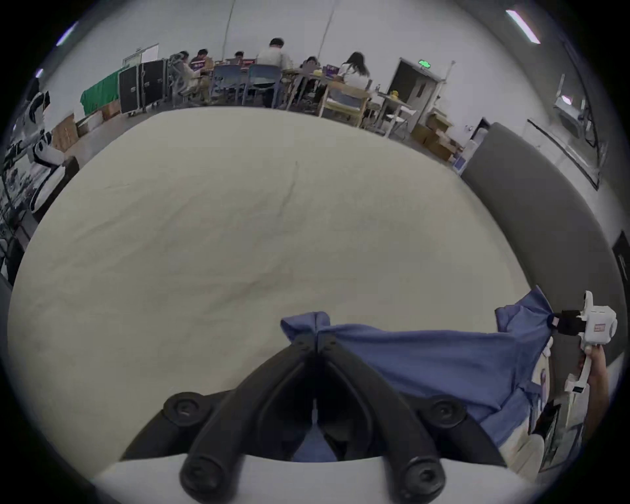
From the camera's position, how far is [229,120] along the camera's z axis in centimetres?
57.2

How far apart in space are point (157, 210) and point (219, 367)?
28.0 centimetres

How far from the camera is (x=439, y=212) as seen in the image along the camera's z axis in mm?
479

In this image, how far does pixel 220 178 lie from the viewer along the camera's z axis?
1.085ft

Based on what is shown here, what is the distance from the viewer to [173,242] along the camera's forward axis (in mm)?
224

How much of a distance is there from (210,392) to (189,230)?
22.3 cm

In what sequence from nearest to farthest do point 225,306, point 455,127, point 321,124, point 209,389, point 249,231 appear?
point 209,389 < point 225,306 < point 249,231 < point 321,124 < point 455,127

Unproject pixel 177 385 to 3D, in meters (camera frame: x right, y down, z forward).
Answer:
(-0.145, 0.140, 0.127)

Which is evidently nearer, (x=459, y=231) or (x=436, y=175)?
(x=459, y=231)

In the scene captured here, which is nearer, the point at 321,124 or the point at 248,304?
the point at 248,304

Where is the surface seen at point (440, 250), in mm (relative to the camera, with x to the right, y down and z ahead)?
(282, -6, 362)

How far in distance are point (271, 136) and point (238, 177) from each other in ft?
0.921

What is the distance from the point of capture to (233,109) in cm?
70.3

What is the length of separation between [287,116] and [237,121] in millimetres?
267

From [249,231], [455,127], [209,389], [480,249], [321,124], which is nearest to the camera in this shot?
[209,389]

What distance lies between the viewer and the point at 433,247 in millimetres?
361

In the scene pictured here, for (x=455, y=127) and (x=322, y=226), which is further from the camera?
(x=455, y=127)

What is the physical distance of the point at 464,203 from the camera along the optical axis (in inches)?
25.06

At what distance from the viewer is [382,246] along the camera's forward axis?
0.318m

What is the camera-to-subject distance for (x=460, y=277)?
328 mm

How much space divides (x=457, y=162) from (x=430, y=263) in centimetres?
492.6

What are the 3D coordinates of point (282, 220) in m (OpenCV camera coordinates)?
(-0.054, -0.054, 0.299)

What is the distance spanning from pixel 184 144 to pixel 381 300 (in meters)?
0.636
